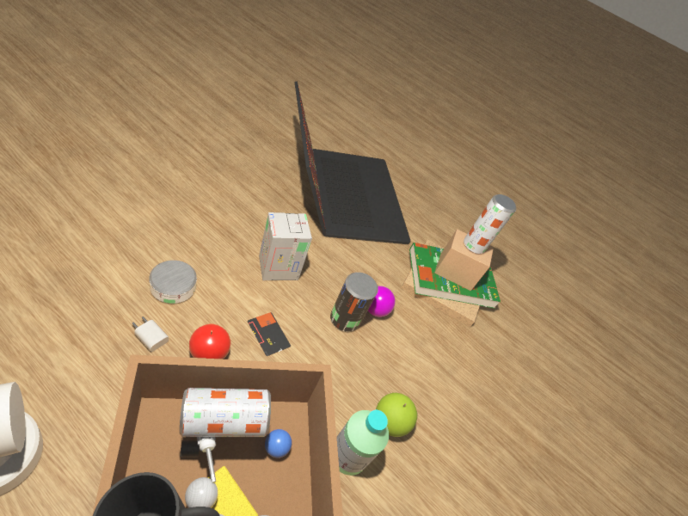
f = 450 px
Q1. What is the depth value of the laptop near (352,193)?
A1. 122.0cm

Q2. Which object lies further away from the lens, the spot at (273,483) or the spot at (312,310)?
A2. The spot at (312,310)

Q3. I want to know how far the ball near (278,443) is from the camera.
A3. 70.6cm

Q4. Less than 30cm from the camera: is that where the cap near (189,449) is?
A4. No

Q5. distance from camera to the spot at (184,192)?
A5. 106.6cm

